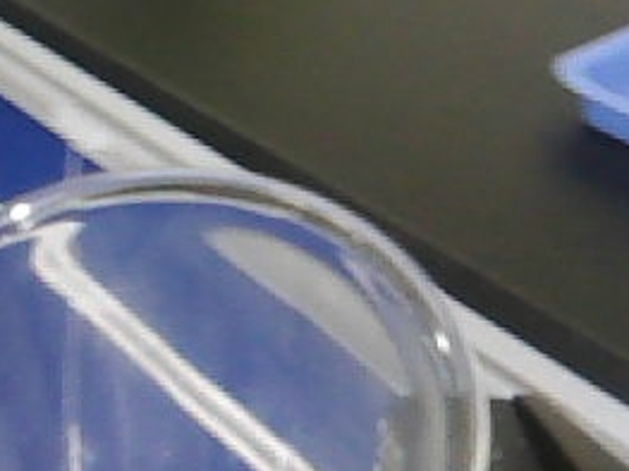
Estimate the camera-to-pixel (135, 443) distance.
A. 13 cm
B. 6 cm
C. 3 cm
A. 13 cm
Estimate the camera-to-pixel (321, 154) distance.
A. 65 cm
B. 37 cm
A. 65 cm
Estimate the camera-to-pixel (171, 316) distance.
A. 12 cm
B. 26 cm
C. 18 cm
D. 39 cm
A. 12 cm
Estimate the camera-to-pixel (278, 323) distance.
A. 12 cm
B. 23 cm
A. 12 cm
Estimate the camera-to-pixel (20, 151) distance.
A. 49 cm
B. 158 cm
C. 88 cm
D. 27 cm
C. 88 cm
